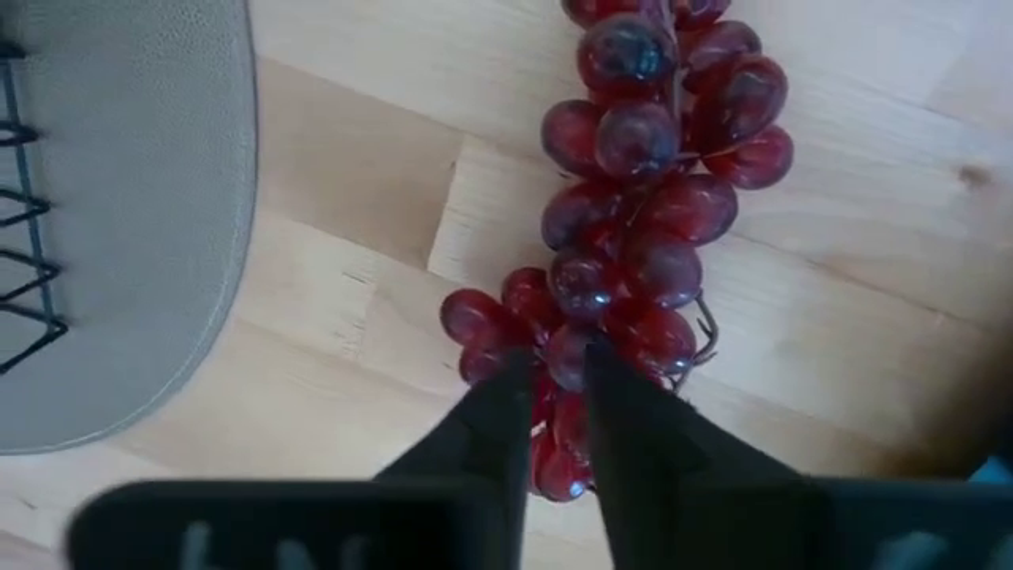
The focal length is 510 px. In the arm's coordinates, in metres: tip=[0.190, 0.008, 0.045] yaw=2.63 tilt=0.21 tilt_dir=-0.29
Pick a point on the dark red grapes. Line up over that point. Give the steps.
Dark red grapes: pixel (633, 238)
Going straight down, the gripper lands at: (561, 329)
Gap right in the image ≈ 0.015 m
Gap up in the image ≈ 0.022 m
Image right, in the arm's axes = (cos(yaw), sin(yaw)) = (cos(2.63), sin(2.63)) = (-0.872, 0.490)
Image up, in the arm's axes = (-sin(yaw), cos(yaw)) = (-0.490, -0.872)
Move = gap right × image right + gap up × image up = 0.015 × (-0.872, 0.490) + 0.022 × (-0.490, -0.872) = (-0.024, -0.012) m
Goal = tip + move = (0.190, 0.008) + (-0.024, -0.012) = (0.166, -0.004) m
Length of the move = √((-0.024)² + (-0.012)²) = 0.027 m
Lined up before the move (within 0.02 m)? 0.027 ≥ 0.02, so no
